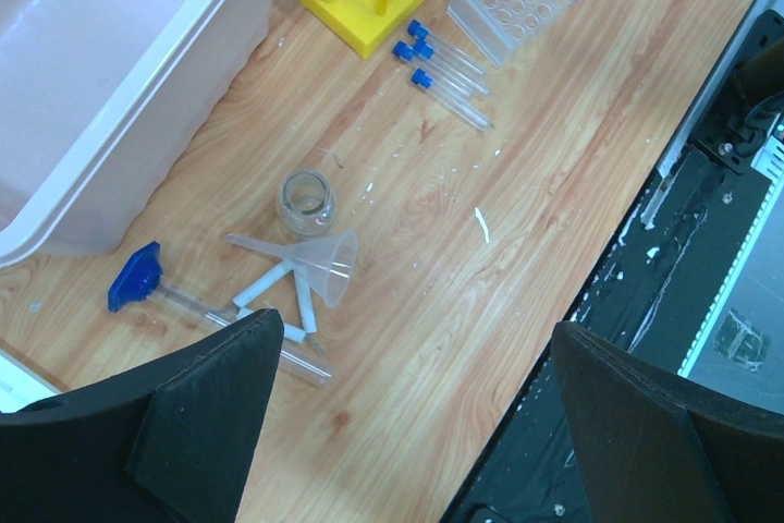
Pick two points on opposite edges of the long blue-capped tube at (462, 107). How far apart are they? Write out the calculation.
Real size ≈ 8.3 cm
Endpoints: (415, 73), (488, 126)
Size in the image = √((488 - 415)² + (126 - 73)²) = 90 px
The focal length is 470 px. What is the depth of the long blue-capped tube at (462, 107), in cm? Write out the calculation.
Distance = focal length × real size / size in the image = 470 × 8.3 / 90 = 43.3 cm
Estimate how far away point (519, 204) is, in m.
0.44
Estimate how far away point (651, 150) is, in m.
0.47
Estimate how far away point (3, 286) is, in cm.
34.8
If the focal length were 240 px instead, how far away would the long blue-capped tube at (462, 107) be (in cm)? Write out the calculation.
Distance = focal length × real size / size in the image = 240 × 8.3 / 90 = 22.1 cm
